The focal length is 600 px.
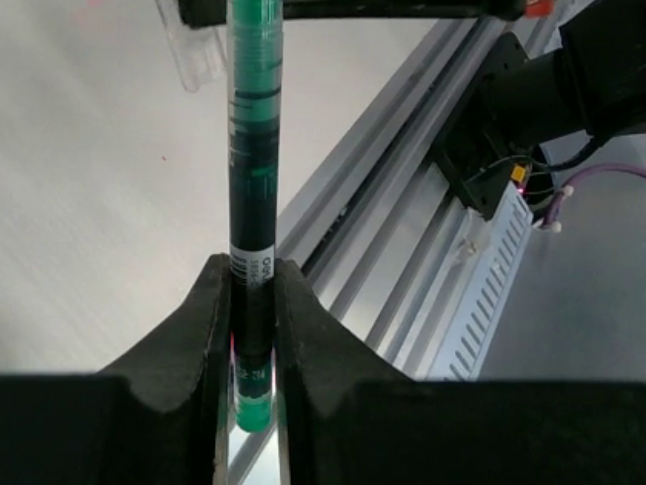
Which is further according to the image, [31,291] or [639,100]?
[639,100]

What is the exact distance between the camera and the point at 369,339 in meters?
0.34

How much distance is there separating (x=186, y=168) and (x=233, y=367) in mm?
158

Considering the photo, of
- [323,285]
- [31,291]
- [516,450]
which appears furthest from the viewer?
[323,285]

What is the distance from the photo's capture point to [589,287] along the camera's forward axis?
0.55m

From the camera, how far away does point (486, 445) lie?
0.03 metres

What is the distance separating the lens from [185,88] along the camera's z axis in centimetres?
27.8

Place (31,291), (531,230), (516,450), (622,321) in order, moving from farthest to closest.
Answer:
(622,321), (531,230), (31,291), (516,450)

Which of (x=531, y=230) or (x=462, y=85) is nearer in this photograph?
(x=462, y=85)

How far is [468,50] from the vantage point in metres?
0.49

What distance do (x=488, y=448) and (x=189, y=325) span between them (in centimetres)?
7.2

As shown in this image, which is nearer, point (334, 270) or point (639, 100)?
point (334, 270)

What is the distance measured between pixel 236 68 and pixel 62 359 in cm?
15.9

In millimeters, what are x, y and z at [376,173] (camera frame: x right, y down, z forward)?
(33, -44, 381)

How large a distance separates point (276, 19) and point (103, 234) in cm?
16.5

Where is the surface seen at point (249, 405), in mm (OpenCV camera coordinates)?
(-16, 36, 135)

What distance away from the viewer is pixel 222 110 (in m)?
0.29

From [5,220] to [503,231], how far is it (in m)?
0.36

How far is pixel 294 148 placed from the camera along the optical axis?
327 mm

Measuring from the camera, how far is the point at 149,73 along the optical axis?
267 millimetres

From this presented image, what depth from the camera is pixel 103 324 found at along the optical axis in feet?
0.75

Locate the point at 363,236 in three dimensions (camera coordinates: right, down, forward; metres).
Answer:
(0.023, -0.004, 0.355)
